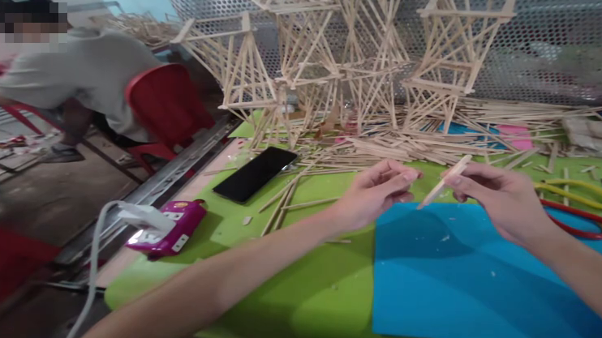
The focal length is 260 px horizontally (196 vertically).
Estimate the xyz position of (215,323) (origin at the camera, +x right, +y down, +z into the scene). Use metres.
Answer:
(-0.090, 0.227, 0.309)

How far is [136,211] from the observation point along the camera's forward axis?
361mm

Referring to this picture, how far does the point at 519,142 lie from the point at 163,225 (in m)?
0.64

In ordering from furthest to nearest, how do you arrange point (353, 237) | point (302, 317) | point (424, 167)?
1. point (424, 167)
2. point (353, 237)
3. point (302, 317)

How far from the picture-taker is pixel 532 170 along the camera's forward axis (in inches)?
14.82

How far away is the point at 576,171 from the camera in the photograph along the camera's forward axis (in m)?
0.36

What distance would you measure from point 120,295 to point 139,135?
4.035 feet

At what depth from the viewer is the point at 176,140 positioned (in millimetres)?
1525

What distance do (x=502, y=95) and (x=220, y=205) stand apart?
2.269 feet

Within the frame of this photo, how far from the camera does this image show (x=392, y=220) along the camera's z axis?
0.36 meters

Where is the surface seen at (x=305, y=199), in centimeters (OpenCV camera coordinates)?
(1.2, 6.7, 42.9)

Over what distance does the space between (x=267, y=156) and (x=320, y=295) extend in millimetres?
427

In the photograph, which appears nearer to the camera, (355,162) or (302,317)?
(302,317)

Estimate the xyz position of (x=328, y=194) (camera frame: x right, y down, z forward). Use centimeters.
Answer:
(5.0, 5.7, 42.6)

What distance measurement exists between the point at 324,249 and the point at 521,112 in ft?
1.90

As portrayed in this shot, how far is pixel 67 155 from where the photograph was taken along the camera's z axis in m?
1.71

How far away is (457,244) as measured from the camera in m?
0.31

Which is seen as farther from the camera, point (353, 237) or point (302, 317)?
point (353, 237)

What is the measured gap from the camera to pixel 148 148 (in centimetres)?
154.8

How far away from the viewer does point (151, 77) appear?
128.8 cm

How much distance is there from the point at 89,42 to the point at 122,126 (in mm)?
440

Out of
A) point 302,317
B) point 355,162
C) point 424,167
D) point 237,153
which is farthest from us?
point 237,153
